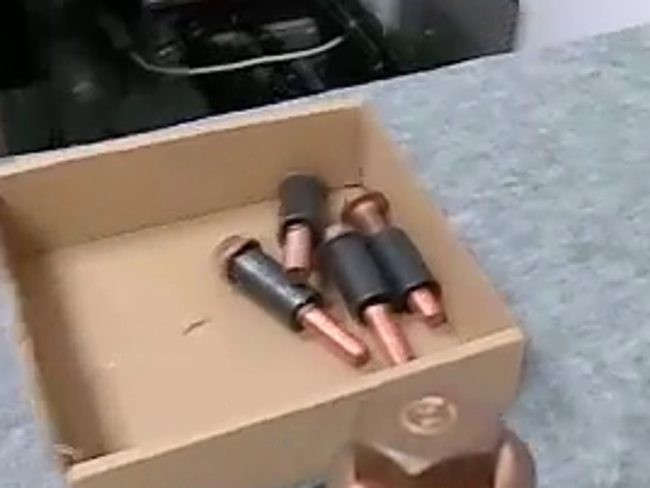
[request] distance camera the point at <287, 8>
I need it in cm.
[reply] 172.8 centimeters
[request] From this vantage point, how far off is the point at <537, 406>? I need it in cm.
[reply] 42.3 centimeters
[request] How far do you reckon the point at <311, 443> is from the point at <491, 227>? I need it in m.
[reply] 0.168 meters
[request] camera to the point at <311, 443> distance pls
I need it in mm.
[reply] 391 millimeters
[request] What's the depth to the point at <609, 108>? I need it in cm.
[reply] 57.6 centimeters
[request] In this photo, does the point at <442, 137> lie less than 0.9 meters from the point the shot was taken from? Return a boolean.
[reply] true
